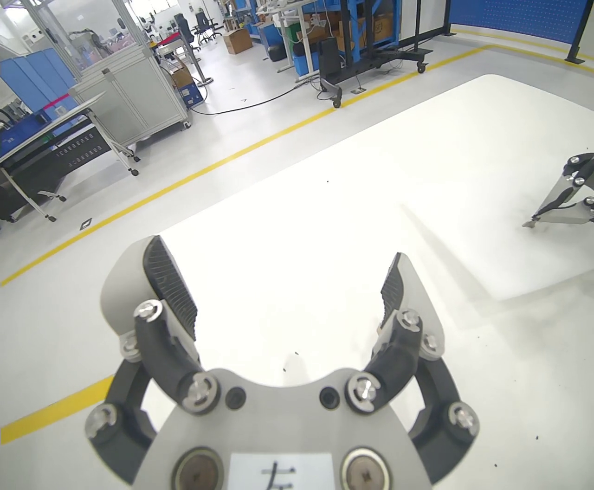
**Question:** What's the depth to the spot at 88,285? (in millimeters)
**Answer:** About 1513 mm

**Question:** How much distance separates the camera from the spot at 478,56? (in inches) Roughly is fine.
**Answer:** About 79 in

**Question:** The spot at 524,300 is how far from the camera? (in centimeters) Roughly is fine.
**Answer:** About 24 cm

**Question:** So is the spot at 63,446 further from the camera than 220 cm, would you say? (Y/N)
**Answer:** N

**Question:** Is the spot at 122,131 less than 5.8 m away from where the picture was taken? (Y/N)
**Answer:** Y

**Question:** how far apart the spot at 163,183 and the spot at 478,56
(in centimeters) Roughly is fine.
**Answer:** About 339 cm

